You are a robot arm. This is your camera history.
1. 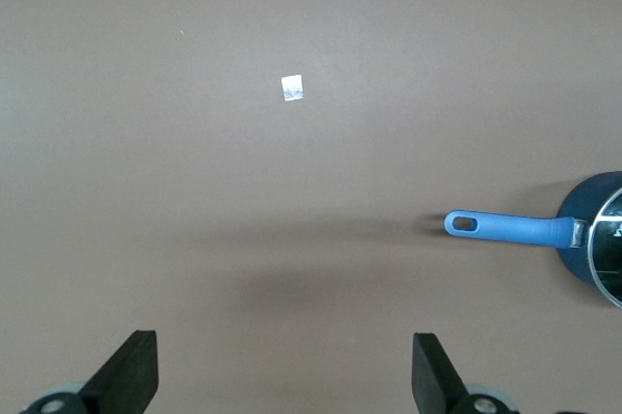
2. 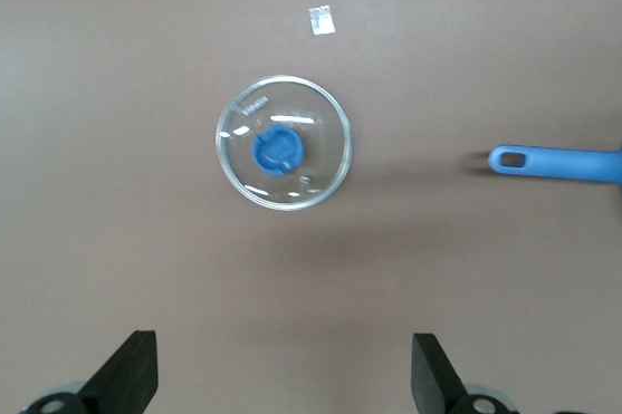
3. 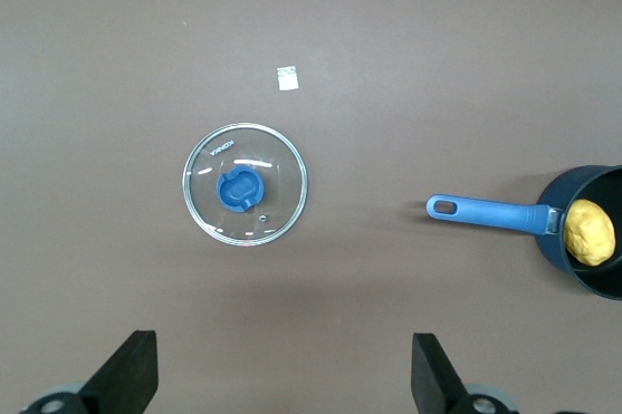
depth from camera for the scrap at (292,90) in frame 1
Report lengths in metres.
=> Around 0.558 metres
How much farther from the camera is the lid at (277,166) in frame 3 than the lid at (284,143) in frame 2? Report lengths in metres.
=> 0.094 metres
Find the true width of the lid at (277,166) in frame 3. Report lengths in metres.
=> Around 0.173 metres
